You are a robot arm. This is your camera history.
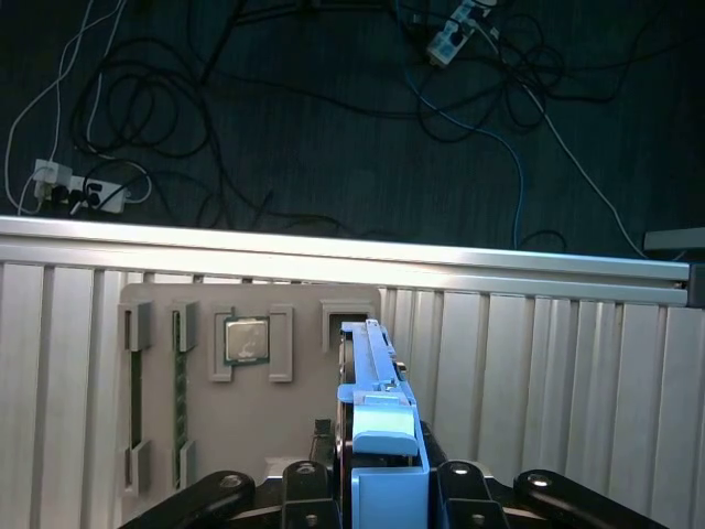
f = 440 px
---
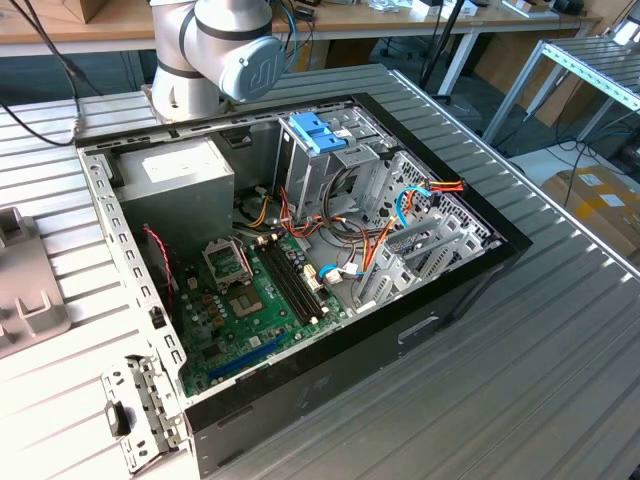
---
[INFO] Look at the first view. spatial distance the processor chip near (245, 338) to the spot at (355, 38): 1.078 m.
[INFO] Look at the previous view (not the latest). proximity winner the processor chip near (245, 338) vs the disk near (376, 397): The disk.
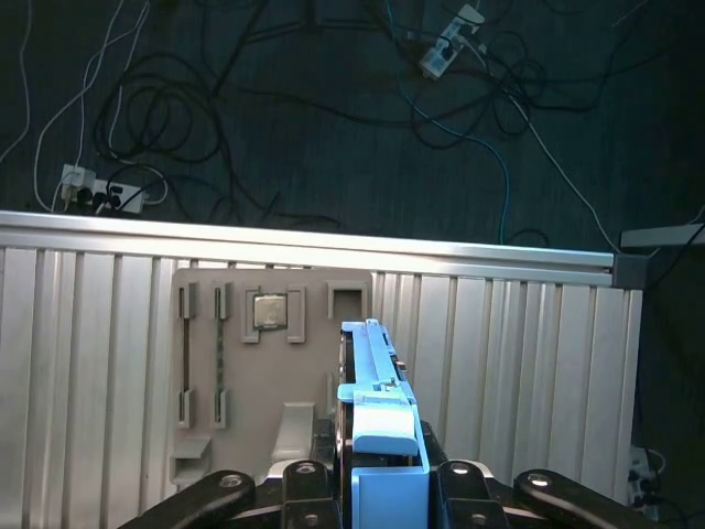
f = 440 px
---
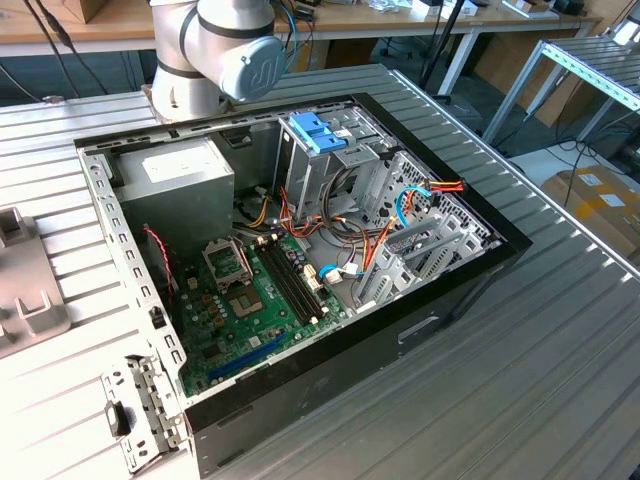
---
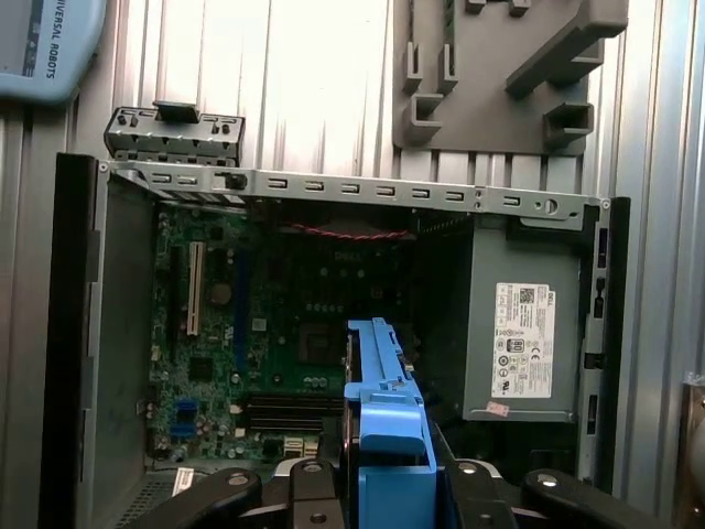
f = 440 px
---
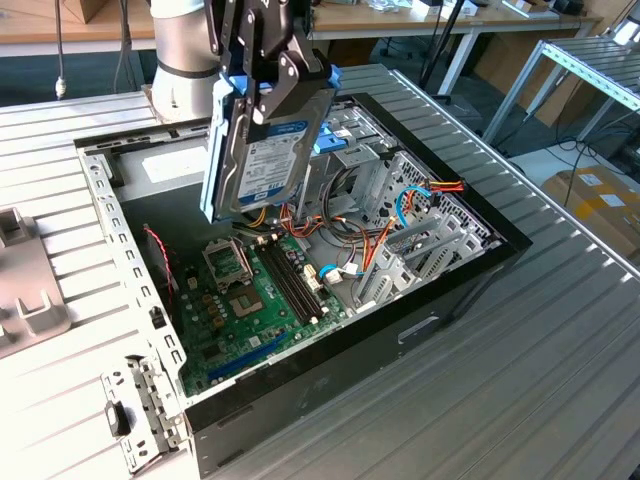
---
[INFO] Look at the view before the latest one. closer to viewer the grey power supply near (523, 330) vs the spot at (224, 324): The grey power supply near (523, 330).
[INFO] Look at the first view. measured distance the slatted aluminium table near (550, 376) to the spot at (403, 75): 1.021 m.
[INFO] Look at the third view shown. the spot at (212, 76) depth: 1.239 m.
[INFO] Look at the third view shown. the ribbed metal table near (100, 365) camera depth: 0.452 m.
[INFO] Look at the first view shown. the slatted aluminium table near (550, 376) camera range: 0.372 m.
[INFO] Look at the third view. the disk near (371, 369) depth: 0.155 m.
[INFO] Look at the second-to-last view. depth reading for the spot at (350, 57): 0.436 m.
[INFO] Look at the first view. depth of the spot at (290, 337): 0.344 m.
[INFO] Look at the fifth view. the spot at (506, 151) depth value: 0.449 m.
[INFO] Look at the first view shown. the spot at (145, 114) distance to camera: 1.157 m.
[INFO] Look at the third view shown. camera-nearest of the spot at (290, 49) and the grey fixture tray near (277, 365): The grey fixture tray near (277, 365).
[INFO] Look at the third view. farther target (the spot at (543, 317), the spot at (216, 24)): The spot at (216, 24).
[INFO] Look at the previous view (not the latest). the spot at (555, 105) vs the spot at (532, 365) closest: The spot at (532, 365).
